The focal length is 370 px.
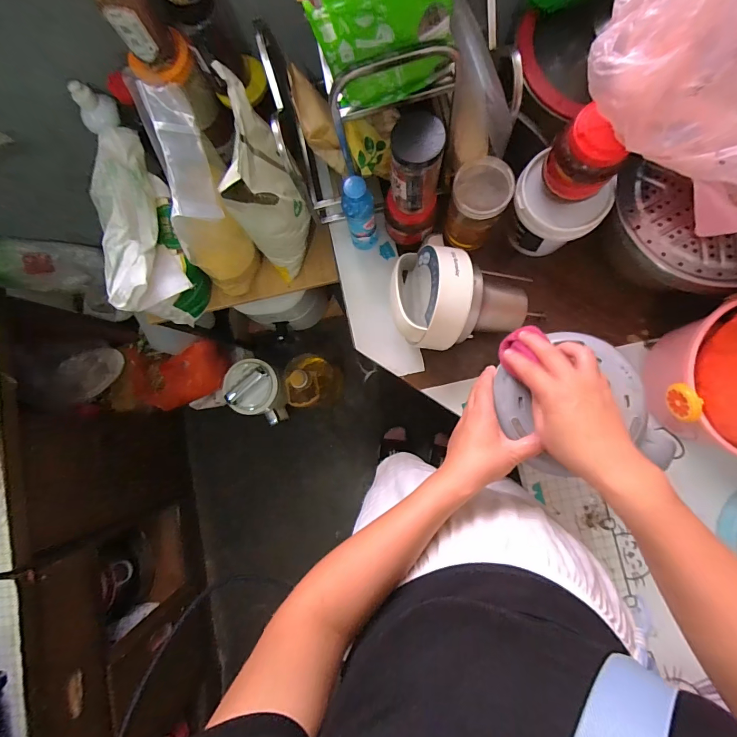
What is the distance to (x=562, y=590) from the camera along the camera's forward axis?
34.3cm

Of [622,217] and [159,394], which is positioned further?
[159,394]

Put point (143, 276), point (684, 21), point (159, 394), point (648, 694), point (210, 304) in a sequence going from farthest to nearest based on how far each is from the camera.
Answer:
point (159, 394)
point (210, 304)
point (143, 276)
point (684, 21)
point (648, 694)

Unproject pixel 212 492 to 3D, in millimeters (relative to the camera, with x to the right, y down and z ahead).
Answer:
(-565, 449, 1340)

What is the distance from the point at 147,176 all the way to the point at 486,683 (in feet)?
2.62

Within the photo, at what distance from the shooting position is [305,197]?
605mm

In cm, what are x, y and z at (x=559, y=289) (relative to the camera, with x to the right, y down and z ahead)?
(33.6, -13.8, 65.1)

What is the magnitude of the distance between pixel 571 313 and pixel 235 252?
0.60 meters

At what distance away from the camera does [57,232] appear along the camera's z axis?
3.286ft

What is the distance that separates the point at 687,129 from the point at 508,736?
509 mm

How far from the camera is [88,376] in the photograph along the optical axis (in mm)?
1102

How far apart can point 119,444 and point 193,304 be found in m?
0.58

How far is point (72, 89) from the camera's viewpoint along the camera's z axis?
583mm

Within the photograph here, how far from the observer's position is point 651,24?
1.101ft

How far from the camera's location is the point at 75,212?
3.336 ft

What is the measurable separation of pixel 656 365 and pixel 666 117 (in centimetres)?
38.5

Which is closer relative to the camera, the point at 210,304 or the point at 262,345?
the point at 210,304

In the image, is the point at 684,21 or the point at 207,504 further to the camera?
the point at 207,504

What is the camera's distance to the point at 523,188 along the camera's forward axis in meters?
0.54

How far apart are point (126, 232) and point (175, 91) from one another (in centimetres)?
23.6

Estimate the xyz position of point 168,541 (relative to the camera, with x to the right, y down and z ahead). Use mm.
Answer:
(-695, 602, 1288)

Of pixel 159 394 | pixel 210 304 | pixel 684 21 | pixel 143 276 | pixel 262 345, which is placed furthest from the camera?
pixel 262 345

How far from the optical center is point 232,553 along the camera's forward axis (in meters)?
1.32
